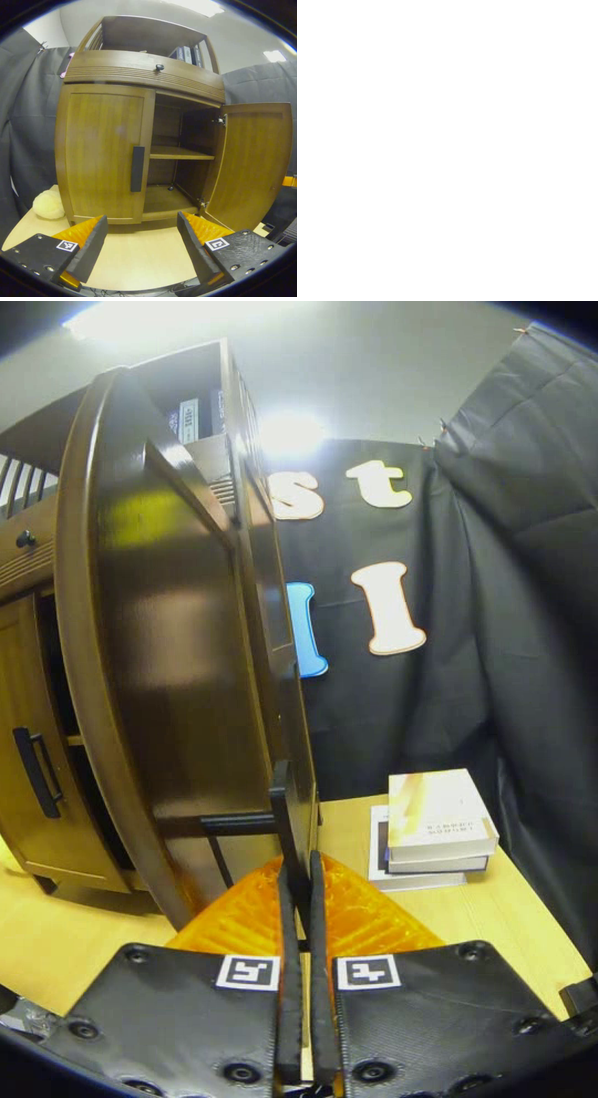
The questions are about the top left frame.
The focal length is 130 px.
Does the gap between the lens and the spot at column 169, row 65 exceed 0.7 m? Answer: Nope.
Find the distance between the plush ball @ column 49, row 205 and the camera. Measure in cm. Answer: 43.0 cm.
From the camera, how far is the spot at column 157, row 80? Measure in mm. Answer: 381 mm.
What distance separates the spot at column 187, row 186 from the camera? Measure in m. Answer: 0.692 m.
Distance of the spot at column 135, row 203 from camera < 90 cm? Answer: Yep.
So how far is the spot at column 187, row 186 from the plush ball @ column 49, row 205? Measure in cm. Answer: 73.6 cm.
